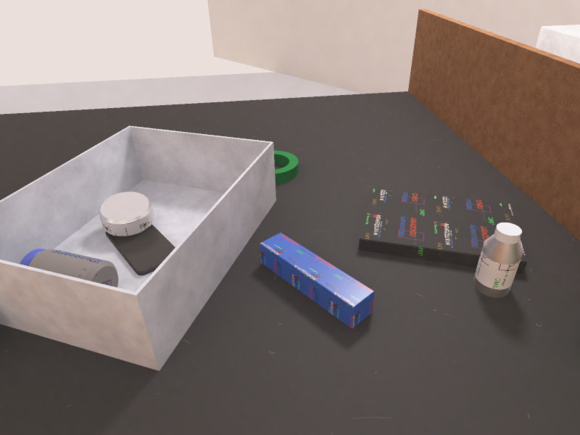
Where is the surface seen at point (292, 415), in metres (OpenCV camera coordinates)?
(0.003, 0.207, 0.441)

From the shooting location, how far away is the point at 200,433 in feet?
1.400

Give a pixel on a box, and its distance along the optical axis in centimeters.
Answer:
(317, 279), 55.8 centimeters

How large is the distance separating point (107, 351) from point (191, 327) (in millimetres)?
101

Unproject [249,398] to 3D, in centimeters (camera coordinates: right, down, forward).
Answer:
(-4.5, 19.7, 45.8)

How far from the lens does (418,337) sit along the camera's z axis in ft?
1.714

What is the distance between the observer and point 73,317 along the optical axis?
19.20 inches

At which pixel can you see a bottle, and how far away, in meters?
(499, 261), 0.546 meters

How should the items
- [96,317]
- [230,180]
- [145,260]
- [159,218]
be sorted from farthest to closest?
[230,180]
[159,218]
[145,260]
[96,317]

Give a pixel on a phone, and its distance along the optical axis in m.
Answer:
(143, 249), 0.667 m

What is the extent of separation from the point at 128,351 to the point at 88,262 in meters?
0.136

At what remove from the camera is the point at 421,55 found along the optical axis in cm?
124.4

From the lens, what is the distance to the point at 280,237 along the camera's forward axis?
2.096ft

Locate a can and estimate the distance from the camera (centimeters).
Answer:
(126, 214), 68.7 centimeters

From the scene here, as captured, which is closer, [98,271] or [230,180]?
[98,271]

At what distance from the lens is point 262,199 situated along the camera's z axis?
73.0 centimetres

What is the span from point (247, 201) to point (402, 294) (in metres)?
0.274

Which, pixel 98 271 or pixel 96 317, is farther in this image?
pixel 98 271

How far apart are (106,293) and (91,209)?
14.51 inches

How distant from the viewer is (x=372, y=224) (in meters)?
0.692

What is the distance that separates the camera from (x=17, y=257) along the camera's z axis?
0.625 meters
